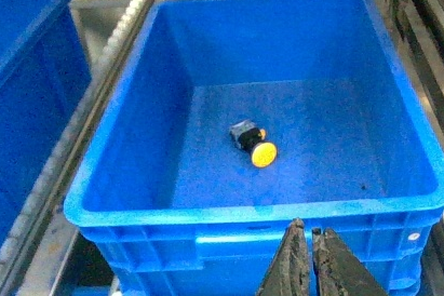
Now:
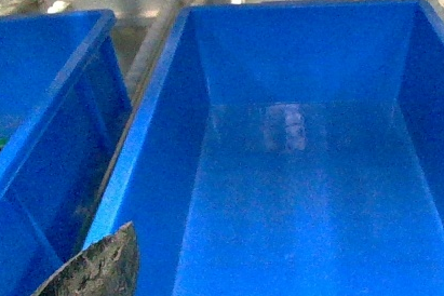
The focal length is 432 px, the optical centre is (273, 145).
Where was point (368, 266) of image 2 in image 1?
hidden
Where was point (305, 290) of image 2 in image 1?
out of view
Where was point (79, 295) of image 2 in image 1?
on the gripper
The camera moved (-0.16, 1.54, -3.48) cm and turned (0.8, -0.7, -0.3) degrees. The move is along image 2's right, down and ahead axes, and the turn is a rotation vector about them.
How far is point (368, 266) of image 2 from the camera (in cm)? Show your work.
Same point in image 1: hidden, so can't triangulate
Depth by eye ≈ 48.2 cm
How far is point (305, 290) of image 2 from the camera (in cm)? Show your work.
Same point in image 1: out of view, so can't triangulate
Depth by eye ≈ 46.3 cm
